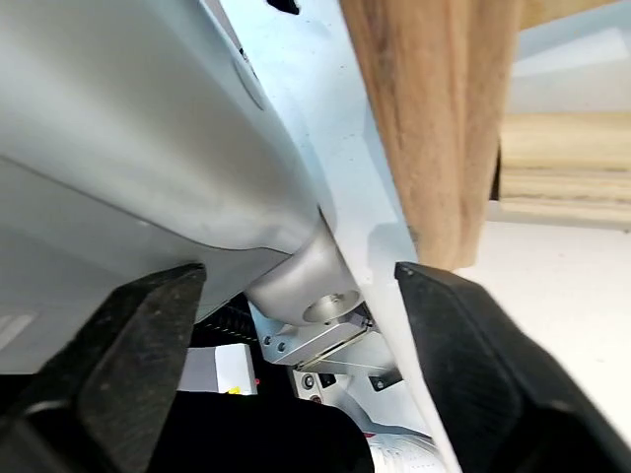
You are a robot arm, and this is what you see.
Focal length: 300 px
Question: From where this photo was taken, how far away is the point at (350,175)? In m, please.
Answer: About 0.208 m

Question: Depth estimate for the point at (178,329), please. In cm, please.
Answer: About 7.8 cm

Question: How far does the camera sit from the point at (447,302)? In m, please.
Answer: About 0.069 m

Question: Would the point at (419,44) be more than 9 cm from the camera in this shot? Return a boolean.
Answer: False

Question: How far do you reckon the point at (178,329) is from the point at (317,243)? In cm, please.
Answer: About 11.7 cm

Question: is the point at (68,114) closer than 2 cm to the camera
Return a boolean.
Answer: False

